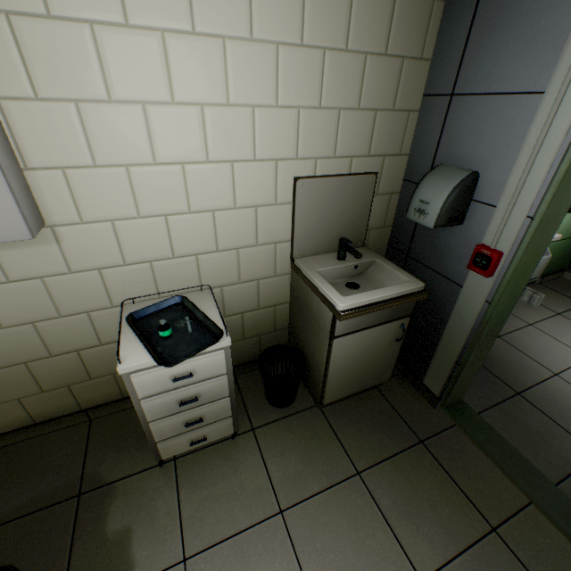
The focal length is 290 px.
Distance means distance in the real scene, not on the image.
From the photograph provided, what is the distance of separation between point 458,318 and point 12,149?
2.39m

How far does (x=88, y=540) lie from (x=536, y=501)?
238 cm

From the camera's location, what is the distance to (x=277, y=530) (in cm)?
147

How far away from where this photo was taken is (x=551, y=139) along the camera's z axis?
1.21 meters

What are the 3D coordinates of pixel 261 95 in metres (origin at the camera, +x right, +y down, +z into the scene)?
(-0.12, -0.93, 1.40)

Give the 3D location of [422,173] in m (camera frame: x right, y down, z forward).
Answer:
(0.88, -0.72, 1.84)

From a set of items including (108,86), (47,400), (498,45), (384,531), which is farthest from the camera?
(47,400)

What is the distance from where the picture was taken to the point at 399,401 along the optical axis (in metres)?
2.14

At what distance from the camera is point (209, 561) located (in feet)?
4.48

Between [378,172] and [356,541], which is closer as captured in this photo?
[356,541]

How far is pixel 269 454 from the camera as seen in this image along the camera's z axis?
1.79 metres

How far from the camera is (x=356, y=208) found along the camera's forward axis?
195 cm

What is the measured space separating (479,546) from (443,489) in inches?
10.2

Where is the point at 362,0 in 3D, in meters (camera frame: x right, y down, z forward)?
(0.37, -1.36, 1.37)

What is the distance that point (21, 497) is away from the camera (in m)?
1.56

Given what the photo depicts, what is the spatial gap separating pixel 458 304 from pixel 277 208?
127 centimetres

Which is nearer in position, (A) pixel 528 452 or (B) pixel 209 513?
(B) pixel 209 513

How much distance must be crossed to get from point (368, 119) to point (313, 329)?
1.31 metres

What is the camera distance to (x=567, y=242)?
346 centimetres

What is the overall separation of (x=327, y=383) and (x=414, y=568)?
935 mm

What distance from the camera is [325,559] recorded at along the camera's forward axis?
1.38 metres

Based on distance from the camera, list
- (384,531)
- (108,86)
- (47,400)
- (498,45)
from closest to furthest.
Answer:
(108,86), (498,45), (384,531), (47,400)

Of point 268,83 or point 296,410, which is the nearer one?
point 268,83
